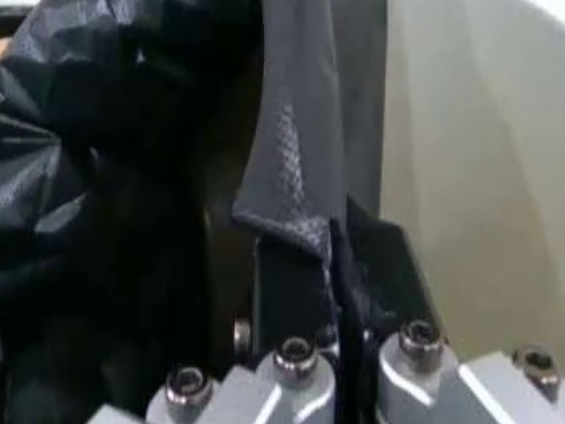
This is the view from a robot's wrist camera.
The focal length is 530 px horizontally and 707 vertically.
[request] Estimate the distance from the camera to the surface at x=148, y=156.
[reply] Approx. 18.9 cm.
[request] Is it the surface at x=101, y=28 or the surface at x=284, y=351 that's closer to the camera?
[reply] The surface at x=284, y=351.
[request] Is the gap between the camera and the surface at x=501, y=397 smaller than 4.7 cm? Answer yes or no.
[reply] No.
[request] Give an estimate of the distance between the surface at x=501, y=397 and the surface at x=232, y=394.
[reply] Approx. 3.8 cm.
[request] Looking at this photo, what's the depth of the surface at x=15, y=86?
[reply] Approx. 17.1 cm.
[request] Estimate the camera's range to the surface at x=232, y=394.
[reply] Approx. 7.8 cm.
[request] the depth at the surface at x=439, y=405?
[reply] Approx. 8.5 cm.
